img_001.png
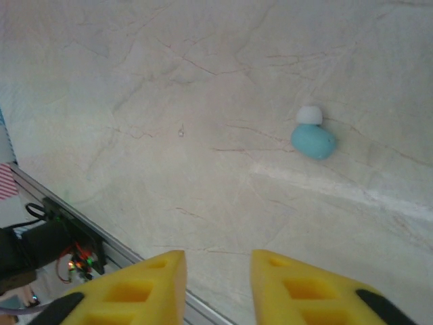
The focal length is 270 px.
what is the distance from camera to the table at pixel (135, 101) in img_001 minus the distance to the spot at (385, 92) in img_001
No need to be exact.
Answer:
approx. 0.12 meters
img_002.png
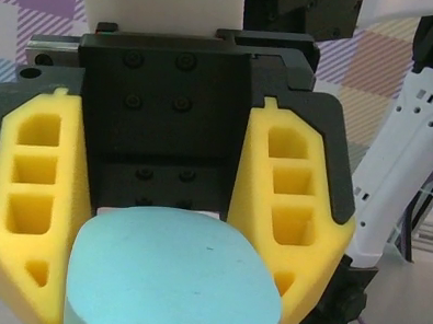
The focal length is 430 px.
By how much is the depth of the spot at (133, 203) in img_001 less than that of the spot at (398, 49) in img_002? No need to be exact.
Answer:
0.43 meters
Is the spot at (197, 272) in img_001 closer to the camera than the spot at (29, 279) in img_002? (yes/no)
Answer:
no
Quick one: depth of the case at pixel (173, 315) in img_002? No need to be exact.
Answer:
approx. 0.07 meters
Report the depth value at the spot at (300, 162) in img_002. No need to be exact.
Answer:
approx. 0.11 meters
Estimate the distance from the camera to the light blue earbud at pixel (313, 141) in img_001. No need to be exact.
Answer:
approx. 0.13 meters
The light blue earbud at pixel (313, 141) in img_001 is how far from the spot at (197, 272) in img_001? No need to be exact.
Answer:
approx. 0.17 meters
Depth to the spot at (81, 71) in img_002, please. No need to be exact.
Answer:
approx. 0.12 meters
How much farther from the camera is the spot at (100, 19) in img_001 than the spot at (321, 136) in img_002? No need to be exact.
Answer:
0.11 meters
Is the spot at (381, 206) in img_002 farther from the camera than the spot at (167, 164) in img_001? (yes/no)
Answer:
yes
